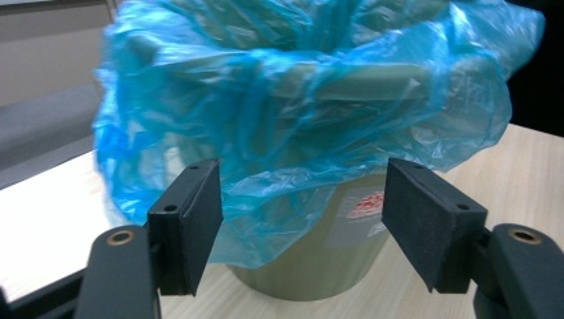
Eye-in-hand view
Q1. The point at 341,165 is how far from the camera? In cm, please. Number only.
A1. 13

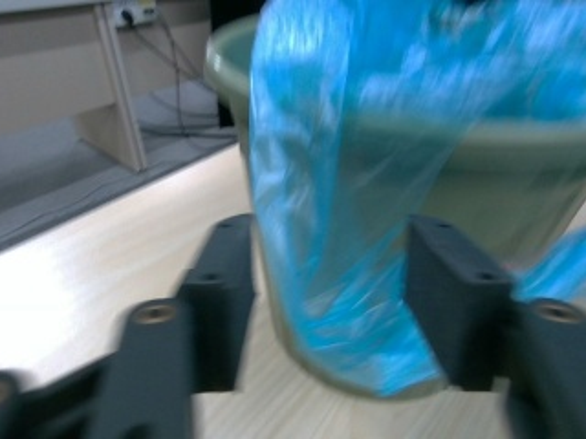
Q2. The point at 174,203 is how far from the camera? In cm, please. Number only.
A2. 44

